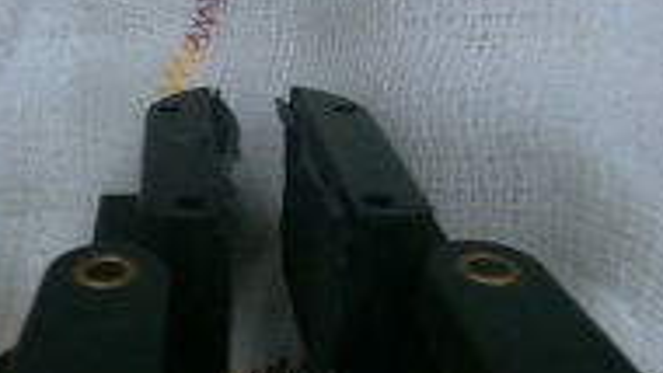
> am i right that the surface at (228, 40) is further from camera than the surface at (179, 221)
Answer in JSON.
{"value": true}
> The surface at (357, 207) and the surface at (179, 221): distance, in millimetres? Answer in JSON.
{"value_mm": 18}
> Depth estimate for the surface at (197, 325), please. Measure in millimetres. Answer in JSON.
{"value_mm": 79}
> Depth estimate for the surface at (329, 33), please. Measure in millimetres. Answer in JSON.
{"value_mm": 105}
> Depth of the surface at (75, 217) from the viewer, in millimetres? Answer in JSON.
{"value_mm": 101}
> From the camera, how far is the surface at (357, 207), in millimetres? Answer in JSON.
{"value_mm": 77}
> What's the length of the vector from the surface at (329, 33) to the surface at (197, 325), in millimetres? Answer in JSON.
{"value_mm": 47}
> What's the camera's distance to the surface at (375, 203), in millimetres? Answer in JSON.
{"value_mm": 81}
